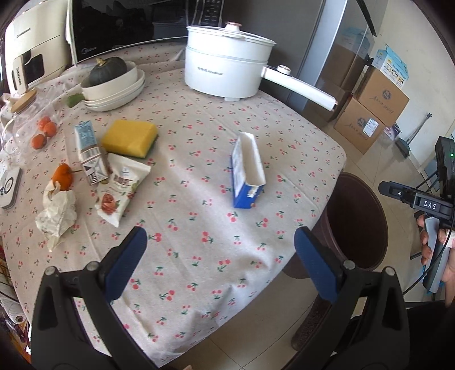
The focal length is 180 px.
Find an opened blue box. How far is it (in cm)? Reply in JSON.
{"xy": [247, 170], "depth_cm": 20.6}
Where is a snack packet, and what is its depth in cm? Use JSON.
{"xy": [119, 187], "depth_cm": 23.2}
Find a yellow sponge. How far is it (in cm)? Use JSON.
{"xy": [129, 138], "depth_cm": 25.0}
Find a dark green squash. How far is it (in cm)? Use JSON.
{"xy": [108, 71], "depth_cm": 27.8}
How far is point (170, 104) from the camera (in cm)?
36.5
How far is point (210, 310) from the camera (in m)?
0.155
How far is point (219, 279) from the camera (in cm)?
17.8
